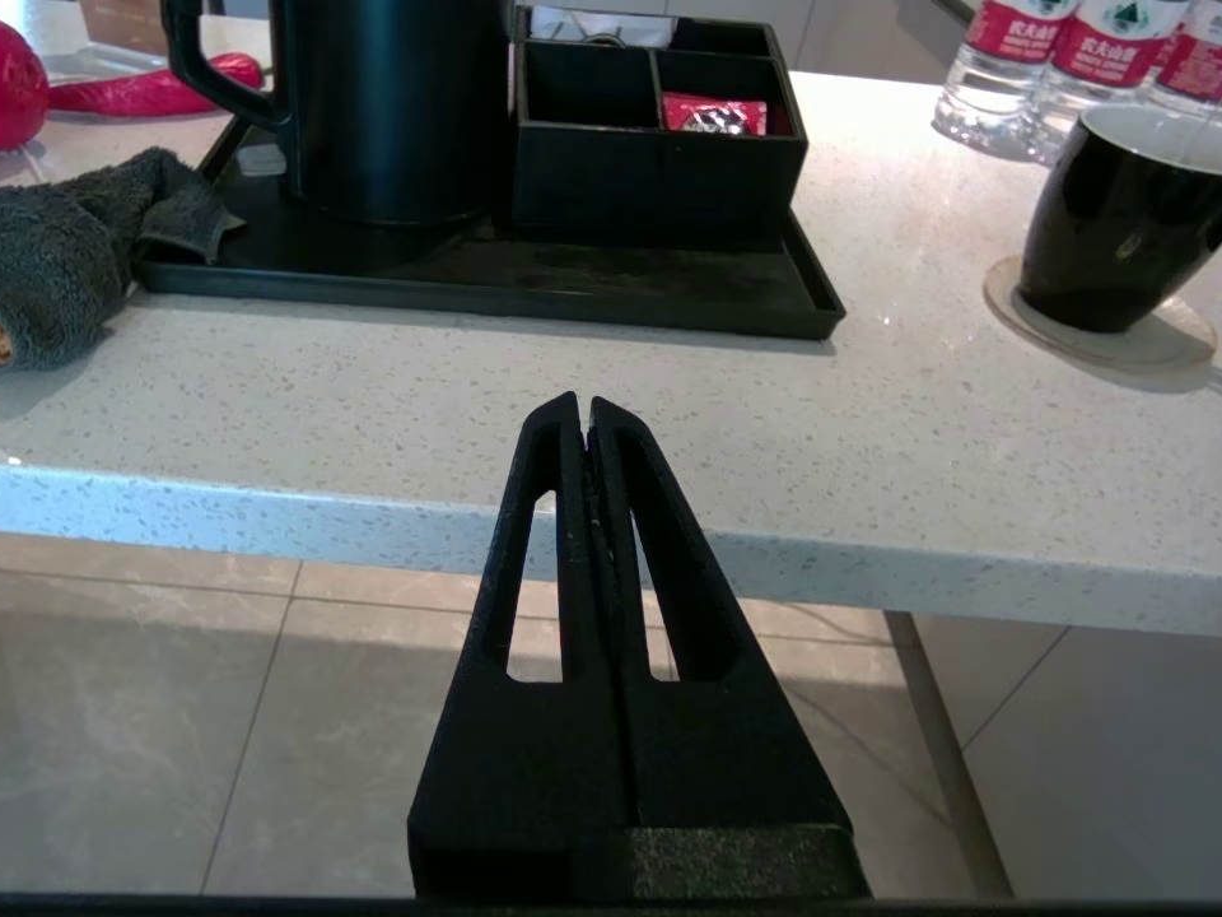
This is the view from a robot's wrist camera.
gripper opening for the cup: 9 cm.
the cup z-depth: 41 cm.
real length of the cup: 13 cm.
